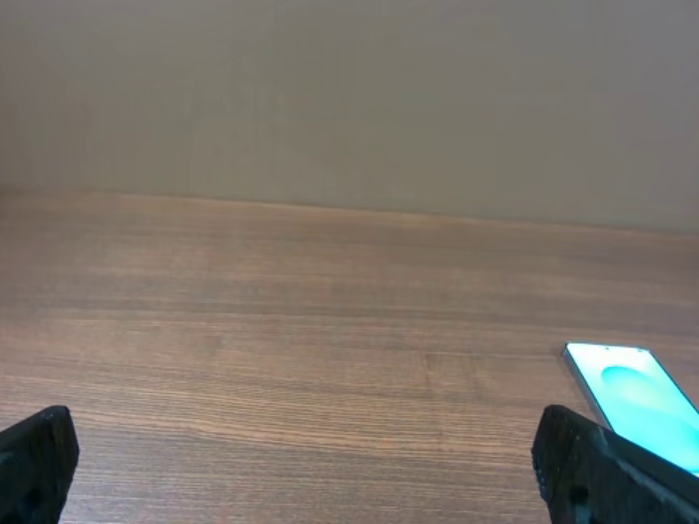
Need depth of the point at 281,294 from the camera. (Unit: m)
0.447 m.
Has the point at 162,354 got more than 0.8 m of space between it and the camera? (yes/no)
no
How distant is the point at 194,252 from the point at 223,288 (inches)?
Best guess: 3.2 in.
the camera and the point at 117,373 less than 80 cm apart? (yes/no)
yes
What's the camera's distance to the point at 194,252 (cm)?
The depth is 50.2 cm.
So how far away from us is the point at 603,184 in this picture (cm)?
It's about 62.9 cm away.
